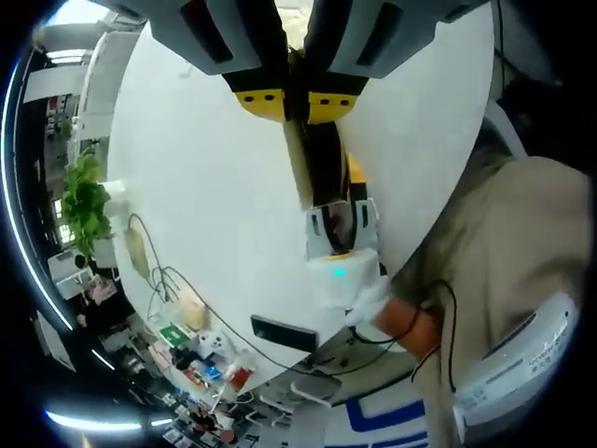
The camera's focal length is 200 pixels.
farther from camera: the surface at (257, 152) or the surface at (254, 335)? the surface at (254, 335)
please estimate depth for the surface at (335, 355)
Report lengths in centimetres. 134.1 cm
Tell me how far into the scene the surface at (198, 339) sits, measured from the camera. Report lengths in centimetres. 53.9 cm
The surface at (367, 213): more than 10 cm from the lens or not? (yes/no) yes
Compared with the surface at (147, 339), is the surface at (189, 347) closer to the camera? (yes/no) yes
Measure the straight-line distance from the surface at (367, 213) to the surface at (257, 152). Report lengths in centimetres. 20.0 cm
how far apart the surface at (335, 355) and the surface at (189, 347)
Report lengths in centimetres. 129.7 cm
